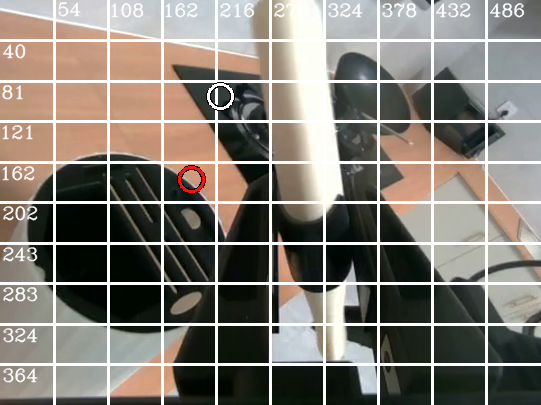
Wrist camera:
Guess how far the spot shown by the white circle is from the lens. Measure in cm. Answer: 78.3 centimeters
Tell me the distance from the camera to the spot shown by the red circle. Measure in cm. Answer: 58.7 centimeters
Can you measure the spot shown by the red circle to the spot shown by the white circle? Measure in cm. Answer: 27.3 centimeters
